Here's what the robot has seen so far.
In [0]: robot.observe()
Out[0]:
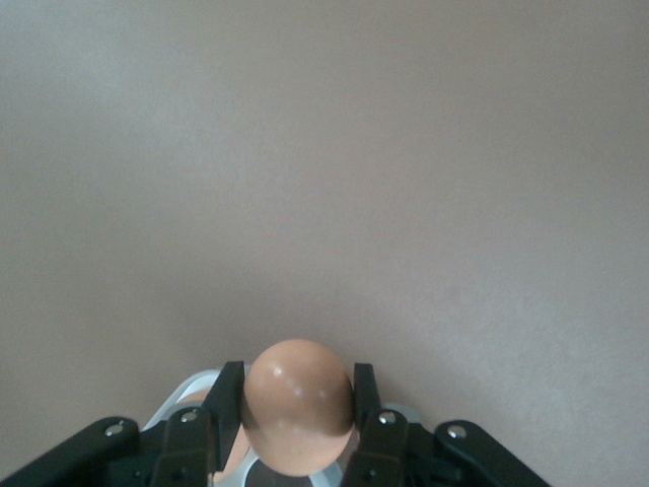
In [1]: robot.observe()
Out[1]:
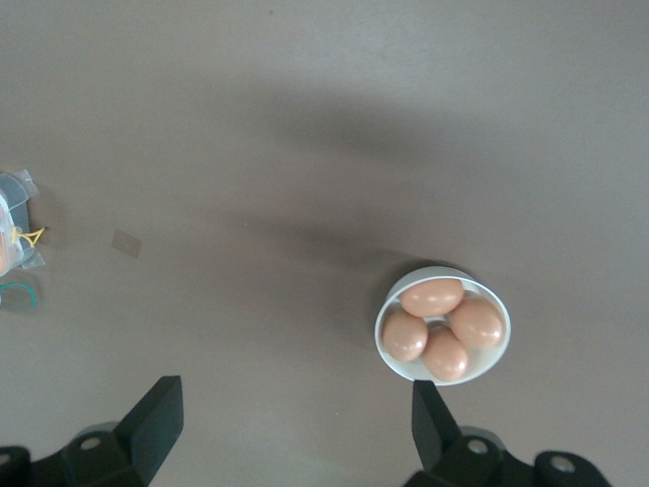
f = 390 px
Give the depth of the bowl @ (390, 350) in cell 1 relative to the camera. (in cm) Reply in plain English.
The camera is 36.1 cm from the bowl @ (390, 350) in cell 1.

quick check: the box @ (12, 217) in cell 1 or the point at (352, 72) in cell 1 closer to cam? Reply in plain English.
Closer: the point at (352, 72) in cell 1

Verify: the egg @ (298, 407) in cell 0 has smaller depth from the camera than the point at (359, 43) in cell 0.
yes

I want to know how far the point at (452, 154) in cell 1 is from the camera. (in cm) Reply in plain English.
About 33.8 cm from the camera.

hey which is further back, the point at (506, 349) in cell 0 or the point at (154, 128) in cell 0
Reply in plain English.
I think the point at (154, 128) in cell 0.

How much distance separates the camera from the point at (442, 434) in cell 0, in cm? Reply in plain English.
That's 10.7 cm.

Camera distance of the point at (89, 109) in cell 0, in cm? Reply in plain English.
It's 34.0 cm away.

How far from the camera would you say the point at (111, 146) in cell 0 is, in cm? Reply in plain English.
Its depth is about 32.0 cm.

